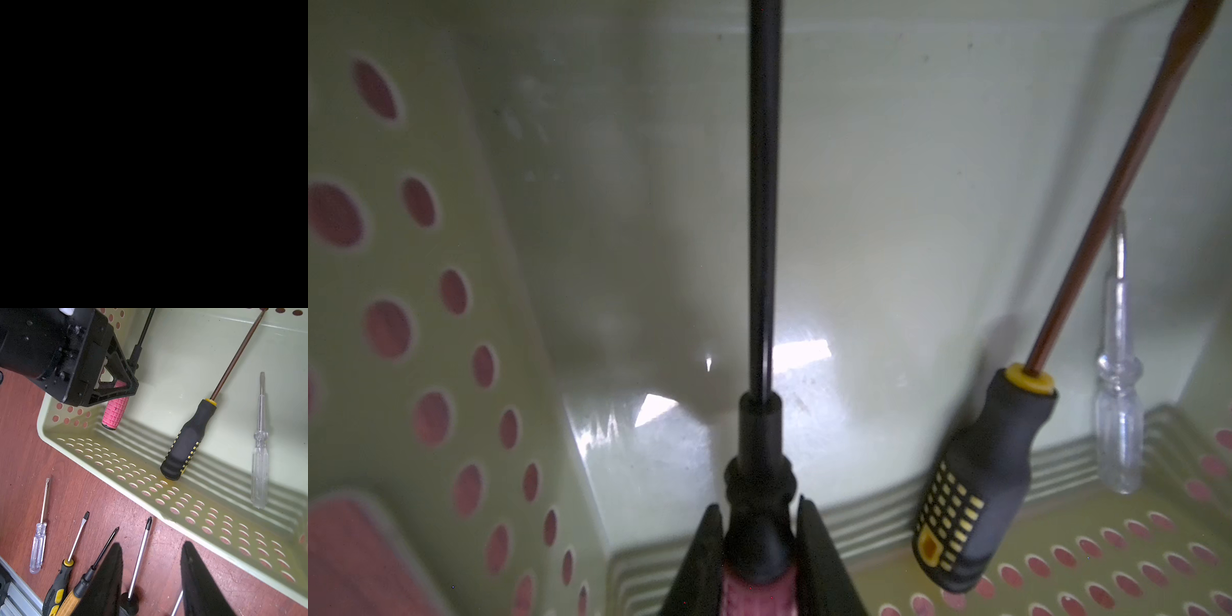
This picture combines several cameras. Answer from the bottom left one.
(1) What advance is still needed to bring the fingertips level with the black-and-yellow screwdriver at pixel x=185, y=443 in cm?
Solution: 12.7 centimetres
(2) Relative to the gripper, is the bin at pixel x=185, y=510 on the left?
Solution: No
(3) Across and up/down, how far is the pink-handled screwdriver at pixel x=116, y=411 from where the TCP is pointing in cm?
Solution: 5.1 centimetres to the left and 1.1 centimetres up
(4) Does the direction the gripper faces take it within 1 centimetre of the black-and-yellow screwdriver at pixel x=185, y=443?
Solution: No
